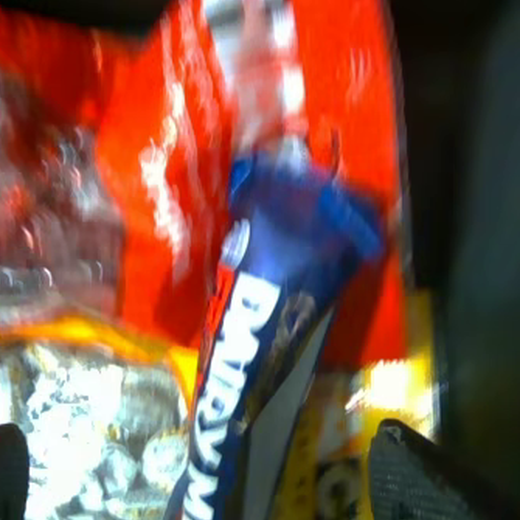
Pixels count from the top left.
What left/right and up/down correction puts the dark blue Cadbury packet at [305, 236] dead ahead of the jaws? Right: 2.3 cm, then up: 3.5 cm.
How far in front of the tool tip does the dark blue Cadbury packet at [305, 236] sit along the gripper's pointing direction, ignoring sideways offset? 2.6 cm.
